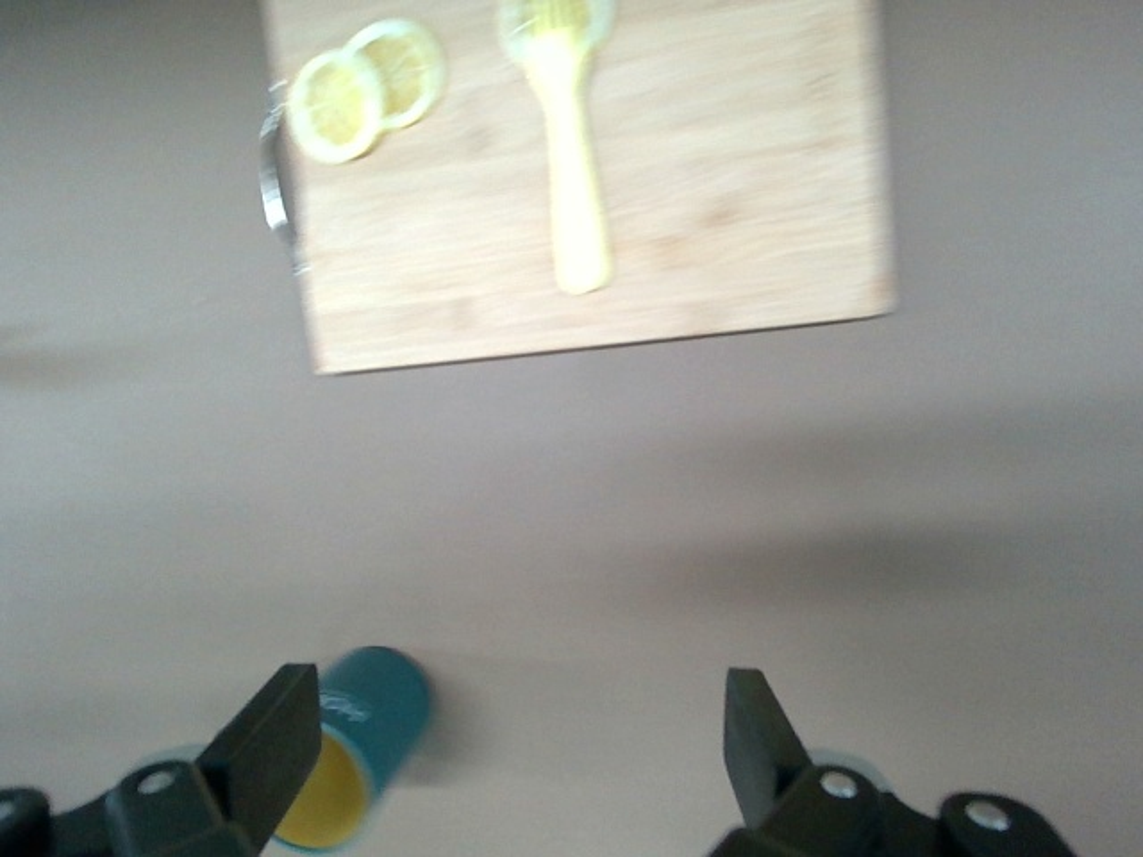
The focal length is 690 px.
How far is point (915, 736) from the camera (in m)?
0.40
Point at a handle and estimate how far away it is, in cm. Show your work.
Position in the image: (581, 249)
Edge pixels: (561, 88), (586, 292)
Apparent size = √((586 − 561)² + (292 − 88)²) = 206 px
Actual size ≈ 11.0 cm
Distance = focal length × actual size ÷ apparent size = 690 × 11.0 ÷ 206 = 36.8 cm
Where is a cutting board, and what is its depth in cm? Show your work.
Position in the image: (736, 111)
Edge pixels: (293, 187), (885, 152)
Apparent size = √((885 − 293)² + (187 − 152)²) = 593 px
Actual size ≈ 33.5 cm
Distance = focal length × actual size ÷ apparent size = 690 × 33.5 ÷ 593 = 39.0 cm
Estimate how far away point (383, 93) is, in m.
0.39
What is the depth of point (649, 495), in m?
0.41
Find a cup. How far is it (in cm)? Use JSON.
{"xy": [375, 691], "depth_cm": 41.7}
